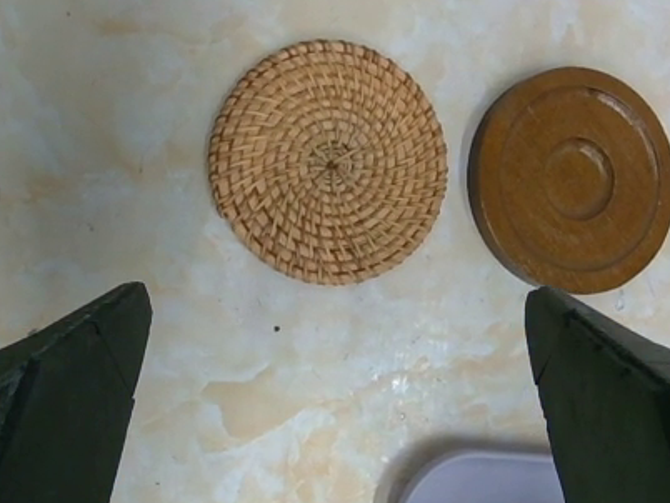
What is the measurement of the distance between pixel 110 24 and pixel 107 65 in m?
0.02

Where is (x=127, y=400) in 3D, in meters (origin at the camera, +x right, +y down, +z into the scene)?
(-0.044, 0.031, 0.139)

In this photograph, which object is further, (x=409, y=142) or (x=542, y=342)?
(x=409, y=142)

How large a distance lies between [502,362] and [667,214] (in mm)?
112

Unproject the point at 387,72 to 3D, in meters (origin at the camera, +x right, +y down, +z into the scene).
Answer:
(0.024, -0.081, 0.290)

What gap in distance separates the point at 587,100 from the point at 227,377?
21.2 cm

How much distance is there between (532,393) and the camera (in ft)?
1.03

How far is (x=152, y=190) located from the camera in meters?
0.27

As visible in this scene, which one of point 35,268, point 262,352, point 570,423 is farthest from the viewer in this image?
point 262,352

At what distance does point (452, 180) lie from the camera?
30.2cm

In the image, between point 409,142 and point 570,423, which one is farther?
point 409,142

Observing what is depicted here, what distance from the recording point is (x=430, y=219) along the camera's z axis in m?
0.29

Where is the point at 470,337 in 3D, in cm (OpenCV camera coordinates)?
(6.3, 4.0, 30.5)

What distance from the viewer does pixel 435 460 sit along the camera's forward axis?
0.29m

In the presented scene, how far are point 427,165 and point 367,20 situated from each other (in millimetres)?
71

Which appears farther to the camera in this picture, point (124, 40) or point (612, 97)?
point (612, 97)

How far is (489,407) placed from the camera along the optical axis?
307mm

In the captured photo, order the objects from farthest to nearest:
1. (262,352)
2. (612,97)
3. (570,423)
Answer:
(612,97), (262,352), (570,423)

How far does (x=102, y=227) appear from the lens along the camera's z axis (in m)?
0.26

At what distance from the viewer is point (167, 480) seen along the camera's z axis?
0.889ft

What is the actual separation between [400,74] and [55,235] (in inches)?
6.41

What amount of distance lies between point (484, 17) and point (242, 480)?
0.24 m

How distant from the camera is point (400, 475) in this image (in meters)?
0.30
